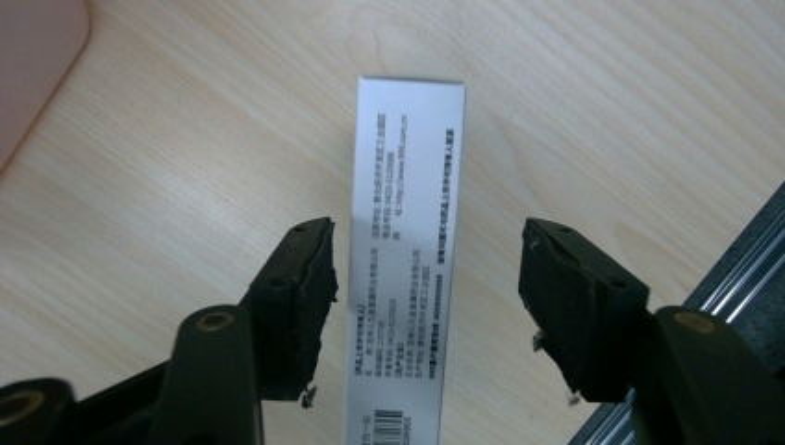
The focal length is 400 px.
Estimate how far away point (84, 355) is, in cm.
20.4
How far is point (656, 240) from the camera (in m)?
0.21
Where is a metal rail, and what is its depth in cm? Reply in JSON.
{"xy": [741, 279], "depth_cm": 97.3}
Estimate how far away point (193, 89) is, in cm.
18.9
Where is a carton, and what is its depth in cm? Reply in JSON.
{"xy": [408, 186], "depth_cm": 10.5}
